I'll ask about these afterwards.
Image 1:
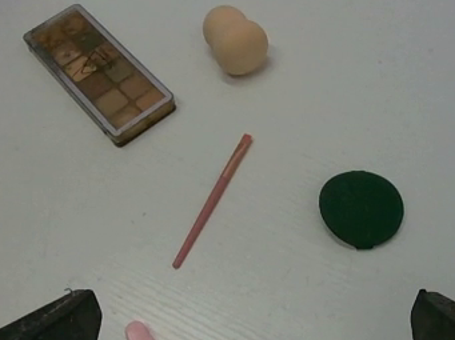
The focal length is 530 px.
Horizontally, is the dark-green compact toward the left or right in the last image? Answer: right
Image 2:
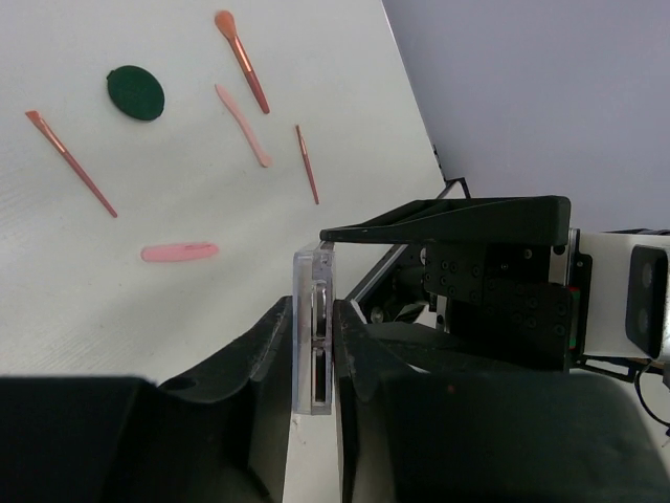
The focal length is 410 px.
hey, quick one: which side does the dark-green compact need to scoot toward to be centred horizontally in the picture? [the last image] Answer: right
